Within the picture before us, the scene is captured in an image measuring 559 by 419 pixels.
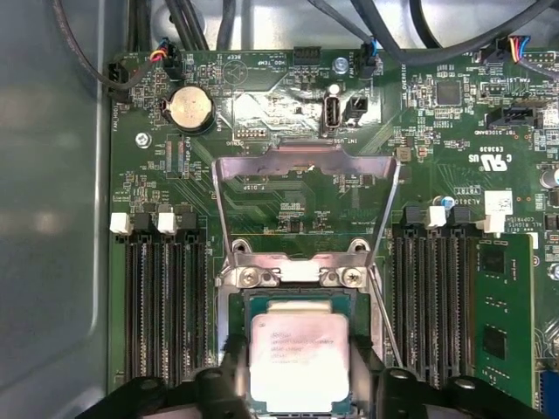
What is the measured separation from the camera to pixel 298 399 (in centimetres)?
15.2

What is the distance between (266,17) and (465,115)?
112mm

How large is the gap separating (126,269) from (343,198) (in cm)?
10.7

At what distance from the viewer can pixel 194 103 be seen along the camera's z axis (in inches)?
6.30

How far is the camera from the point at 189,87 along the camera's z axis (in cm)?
16.1

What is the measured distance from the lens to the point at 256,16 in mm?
182

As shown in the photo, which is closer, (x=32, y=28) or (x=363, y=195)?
(x=32, y=28)

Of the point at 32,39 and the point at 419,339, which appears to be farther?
the point at 419,339

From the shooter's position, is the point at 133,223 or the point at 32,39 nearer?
the point at 32,39

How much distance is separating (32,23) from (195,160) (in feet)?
0.250

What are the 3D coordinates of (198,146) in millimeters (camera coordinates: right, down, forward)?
(-37, -32, 165)

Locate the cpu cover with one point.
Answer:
(305, 164)

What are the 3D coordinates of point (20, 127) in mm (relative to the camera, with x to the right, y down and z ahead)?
(-84, -28, 111)

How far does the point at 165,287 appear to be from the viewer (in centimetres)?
16.0

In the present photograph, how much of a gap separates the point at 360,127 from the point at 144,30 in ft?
0.408

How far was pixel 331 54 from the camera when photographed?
0.544 feet

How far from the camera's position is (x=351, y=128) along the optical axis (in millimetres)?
165

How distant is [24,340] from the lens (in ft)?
0.373
